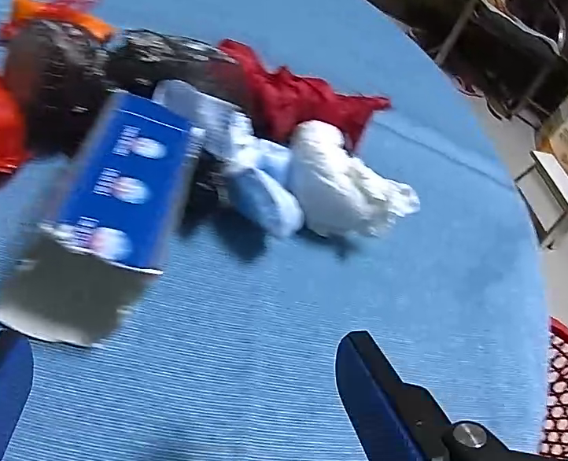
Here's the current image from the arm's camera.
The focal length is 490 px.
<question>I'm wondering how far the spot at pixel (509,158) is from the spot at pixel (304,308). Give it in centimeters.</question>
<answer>I get 206.0 cm.</answer>
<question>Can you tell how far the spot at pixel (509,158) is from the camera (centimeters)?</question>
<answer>About 198.7 cm from the camera.</answer>
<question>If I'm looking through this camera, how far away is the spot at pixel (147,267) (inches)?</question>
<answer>5.6 in, roughly.</answer>
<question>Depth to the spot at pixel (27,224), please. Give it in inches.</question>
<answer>It's roughly 7.4 in from the lens.</answer>
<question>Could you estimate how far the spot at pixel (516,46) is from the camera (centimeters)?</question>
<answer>The camera is 193.1 cm from the spot at pixel (516,46).</answer>
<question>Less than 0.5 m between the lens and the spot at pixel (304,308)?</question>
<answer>Yep.</answer>
